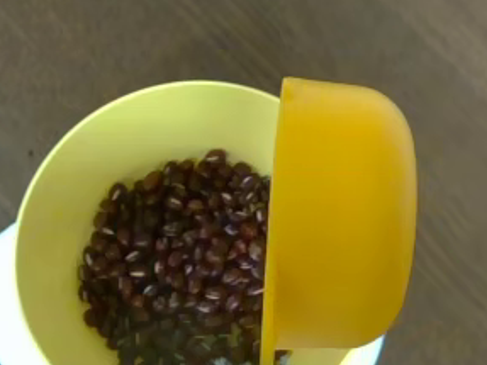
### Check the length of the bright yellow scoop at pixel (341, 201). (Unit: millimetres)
Roughly 51 millimetres.

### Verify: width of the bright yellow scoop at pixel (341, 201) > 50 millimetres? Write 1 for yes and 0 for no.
0

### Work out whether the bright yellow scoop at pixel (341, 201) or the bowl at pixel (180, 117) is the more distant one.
That would be the bowl.

